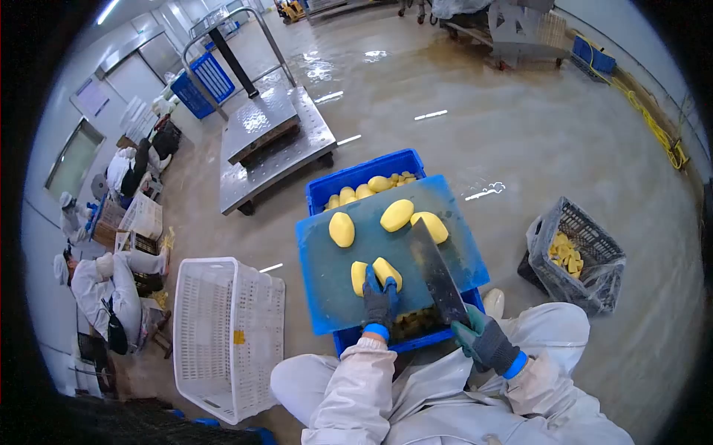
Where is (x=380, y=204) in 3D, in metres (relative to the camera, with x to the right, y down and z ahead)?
(0.025, -0.086, 0.644)

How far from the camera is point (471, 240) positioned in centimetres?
57.1

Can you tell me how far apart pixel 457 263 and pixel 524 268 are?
1.487 ft

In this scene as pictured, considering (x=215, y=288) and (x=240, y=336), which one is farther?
(x=215, y=288)

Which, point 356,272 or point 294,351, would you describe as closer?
point 356,272

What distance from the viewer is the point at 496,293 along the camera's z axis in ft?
2.450

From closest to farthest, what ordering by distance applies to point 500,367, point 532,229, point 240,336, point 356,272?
point 500,367 < point 356,272 < point 240,336 < point 532,229

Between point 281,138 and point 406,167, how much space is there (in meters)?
0.684

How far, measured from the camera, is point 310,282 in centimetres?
60.7

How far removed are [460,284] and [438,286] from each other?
13.0cm

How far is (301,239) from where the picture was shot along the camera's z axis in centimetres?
64.6

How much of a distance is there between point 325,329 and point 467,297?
381 mm

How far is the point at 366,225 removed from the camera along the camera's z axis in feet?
2.051

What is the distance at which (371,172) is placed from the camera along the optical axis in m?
0.785

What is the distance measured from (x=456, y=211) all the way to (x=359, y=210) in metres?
0.276

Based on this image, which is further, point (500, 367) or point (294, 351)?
point (294, 351)

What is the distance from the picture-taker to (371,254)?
1.950 feet

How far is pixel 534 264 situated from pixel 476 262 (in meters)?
0.318

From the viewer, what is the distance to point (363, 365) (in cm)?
33.1

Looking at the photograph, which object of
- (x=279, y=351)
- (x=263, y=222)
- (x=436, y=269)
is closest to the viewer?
(x=436, y=269)

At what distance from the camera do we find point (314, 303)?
1.921ft

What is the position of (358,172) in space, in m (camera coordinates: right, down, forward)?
(-0.046, -0.216, 0.781)

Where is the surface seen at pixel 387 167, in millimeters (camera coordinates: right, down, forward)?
(55, -240, 790)
